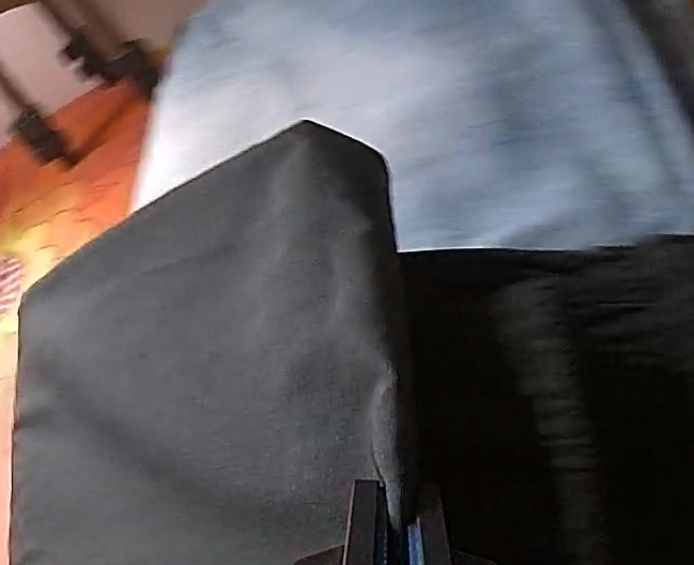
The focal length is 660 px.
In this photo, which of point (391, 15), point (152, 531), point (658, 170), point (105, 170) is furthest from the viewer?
point (105, 170)

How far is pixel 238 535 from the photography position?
0.463 feet

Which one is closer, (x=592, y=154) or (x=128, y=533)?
(x=128, y=533)

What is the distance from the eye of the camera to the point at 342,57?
29.5cm

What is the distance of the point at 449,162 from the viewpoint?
0.778 feet

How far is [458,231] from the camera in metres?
0.221

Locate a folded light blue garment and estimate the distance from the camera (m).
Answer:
[466, 88], 0.251 m

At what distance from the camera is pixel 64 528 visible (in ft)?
0.544

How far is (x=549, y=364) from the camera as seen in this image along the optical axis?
148mm

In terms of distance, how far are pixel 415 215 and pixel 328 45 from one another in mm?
120

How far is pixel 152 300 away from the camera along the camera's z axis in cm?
18.4

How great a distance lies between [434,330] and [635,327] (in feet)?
0.167

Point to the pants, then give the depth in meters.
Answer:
[210, 355], 0.166 meters

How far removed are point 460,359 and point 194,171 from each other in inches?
7.31

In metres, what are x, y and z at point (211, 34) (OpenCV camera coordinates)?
(-0.078, -0.141, 0.352)

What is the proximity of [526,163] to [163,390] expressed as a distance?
0.467ft

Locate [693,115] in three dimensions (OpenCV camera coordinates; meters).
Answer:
(0.126, -0.064, 0.214)

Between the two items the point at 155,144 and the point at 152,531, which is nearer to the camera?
the point at 152,531

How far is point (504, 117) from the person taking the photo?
0.237 meters
